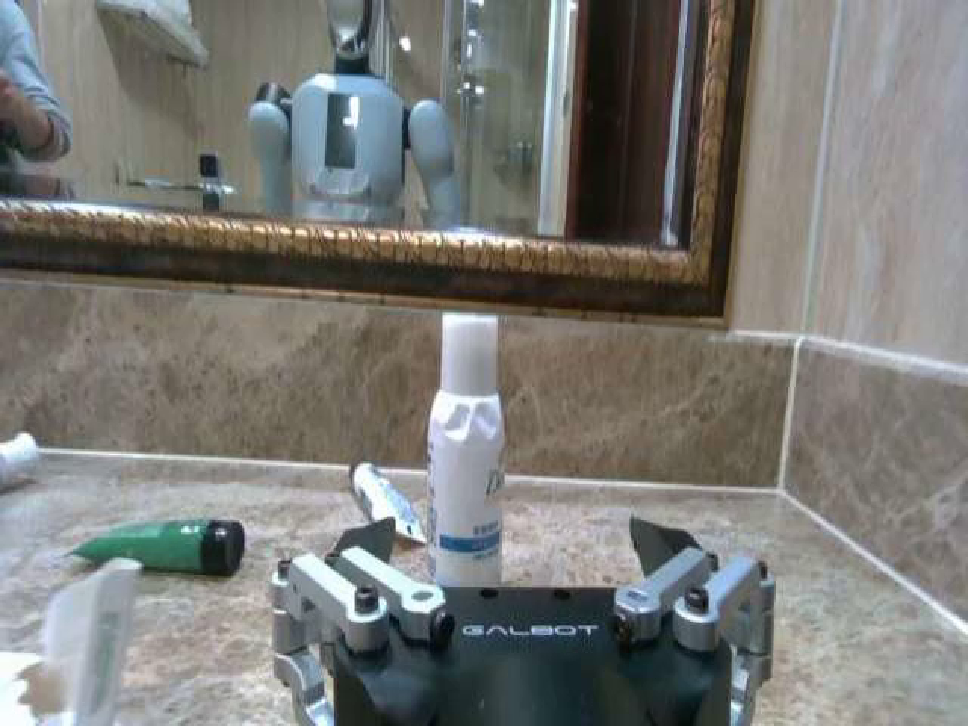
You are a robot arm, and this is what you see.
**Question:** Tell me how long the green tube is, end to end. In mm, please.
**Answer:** Around 105 millimeters long.

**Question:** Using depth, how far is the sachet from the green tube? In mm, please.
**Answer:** They're about 148 millimeters apart.

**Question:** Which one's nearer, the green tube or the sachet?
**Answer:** The green tube is nearer the lens.

